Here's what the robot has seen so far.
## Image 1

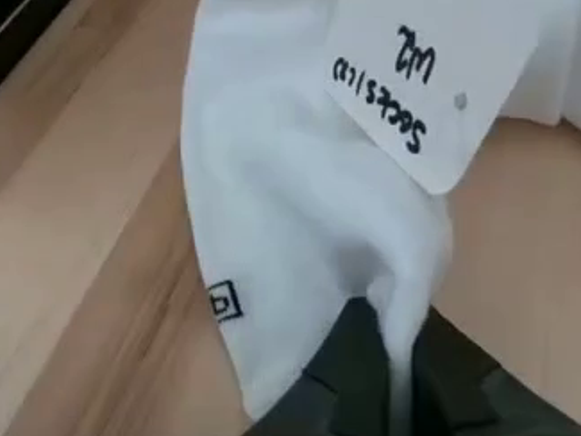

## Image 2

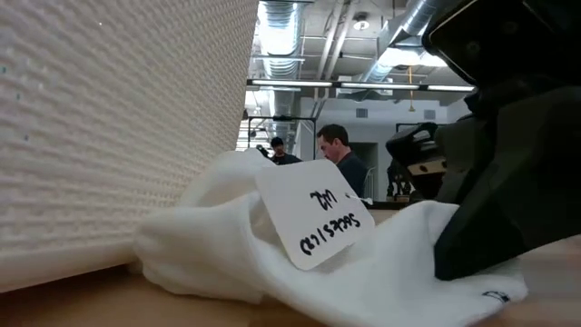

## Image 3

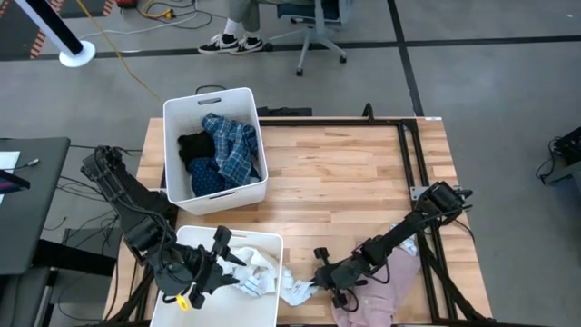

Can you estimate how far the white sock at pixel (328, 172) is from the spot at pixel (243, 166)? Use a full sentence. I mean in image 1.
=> The Euclidean distance from the spot at pixel (243, 166) to the white sock at pixel (328, 172) measures 1.9 centimetres.
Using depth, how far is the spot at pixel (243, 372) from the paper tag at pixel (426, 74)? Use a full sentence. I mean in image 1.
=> The Euclidean distance from the spot at pixel (243, 372) to the paper tag at pixel (426, 74) measures 6.5 centimetres.
